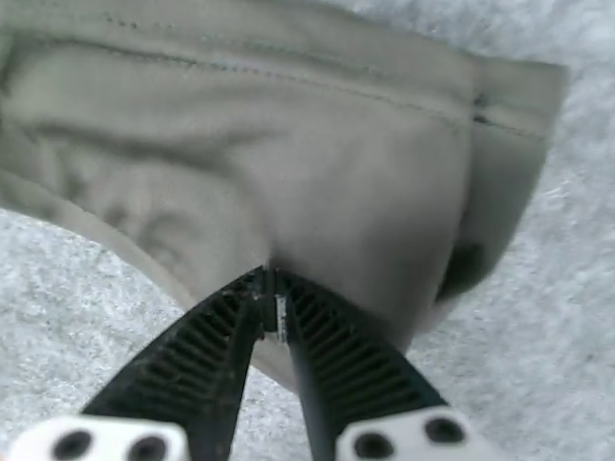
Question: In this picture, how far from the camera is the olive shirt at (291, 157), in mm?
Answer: 142

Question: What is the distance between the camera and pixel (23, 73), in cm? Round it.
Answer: 14

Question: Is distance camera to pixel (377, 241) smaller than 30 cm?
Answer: Yes.

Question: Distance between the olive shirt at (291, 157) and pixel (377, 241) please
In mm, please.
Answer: 40

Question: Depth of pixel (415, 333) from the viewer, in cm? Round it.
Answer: 18

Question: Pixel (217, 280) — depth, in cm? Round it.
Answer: 17

